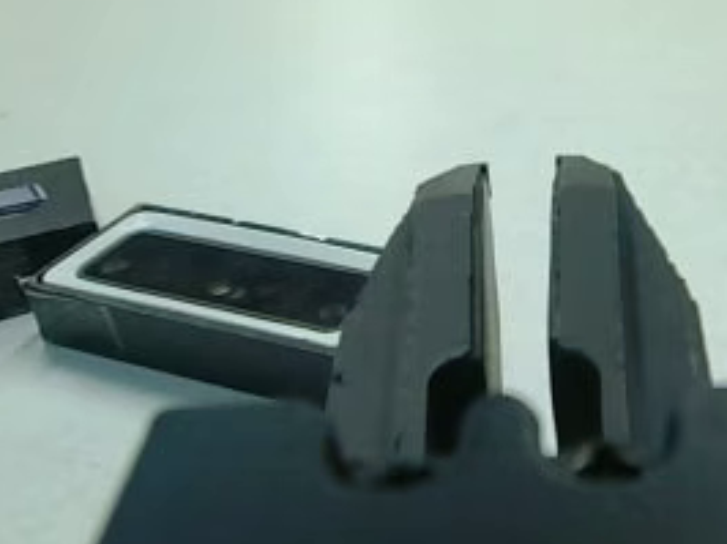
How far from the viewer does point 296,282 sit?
233 millimetres

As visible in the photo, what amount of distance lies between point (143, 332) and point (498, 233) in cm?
11.7

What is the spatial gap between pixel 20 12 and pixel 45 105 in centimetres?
18.2

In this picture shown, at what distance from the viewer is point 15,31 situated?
53.1 centimetres

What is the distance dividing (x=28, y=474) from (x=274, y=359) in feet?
0.20

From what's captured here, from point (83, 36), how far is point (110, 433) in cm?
36.0

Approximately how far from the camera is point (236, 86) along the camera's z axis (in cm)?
42.5

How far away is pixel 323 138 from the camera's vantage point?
362mm

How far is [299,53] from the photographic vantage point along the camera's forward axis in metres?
0.46

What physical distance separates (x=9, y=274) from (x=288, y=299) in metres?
0.09

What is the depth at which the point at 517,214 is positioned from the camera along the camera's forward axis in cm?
29.0

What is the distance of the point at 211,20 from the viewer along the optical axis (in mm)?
526

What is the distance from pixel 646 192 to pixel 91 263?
0.19m

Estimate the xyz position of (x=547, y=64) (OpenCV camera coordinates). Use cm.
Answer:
(9.6, -11.0, 41.5)

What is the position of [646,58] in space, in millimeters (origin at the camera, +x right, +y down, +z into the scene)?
(148, -113, 406)

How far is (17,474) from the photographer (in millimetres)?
216

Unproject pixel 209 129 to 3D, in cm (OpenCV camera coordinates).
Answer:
(-6.8, -6.5, 38.2)

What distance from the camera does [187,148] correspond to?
0.37 m
